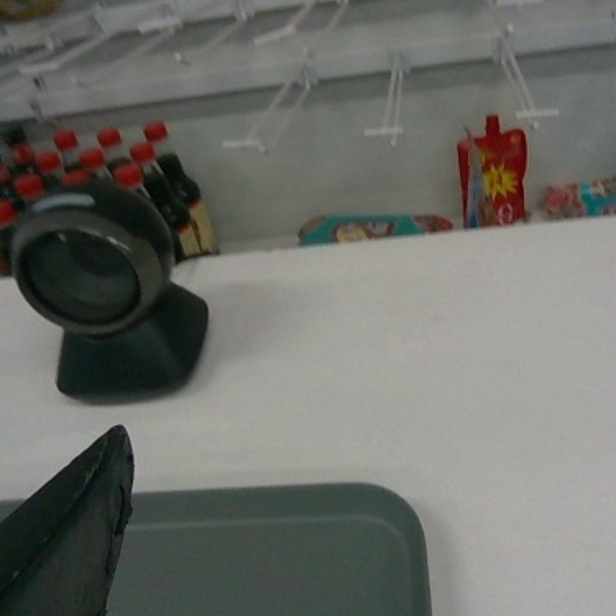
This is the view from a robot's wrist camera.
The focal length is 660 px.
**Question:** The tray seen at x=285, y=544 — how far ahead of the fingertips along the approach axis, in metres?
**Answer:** 0.139 metres

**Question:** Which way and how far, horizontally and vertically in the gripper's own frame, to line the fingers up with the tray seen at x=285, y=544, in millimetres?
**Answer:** 37 millimetres left and 200 millimetres down

